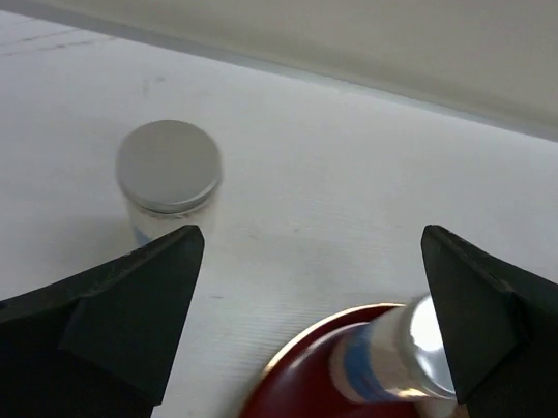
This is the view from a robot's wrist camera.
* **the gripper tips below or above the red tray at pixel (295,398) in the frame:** above
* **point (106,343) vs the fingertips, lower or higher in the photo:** lower
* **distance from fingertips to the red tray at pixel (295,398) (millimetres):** 235
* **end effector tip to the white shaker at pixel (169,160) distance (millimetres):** 122
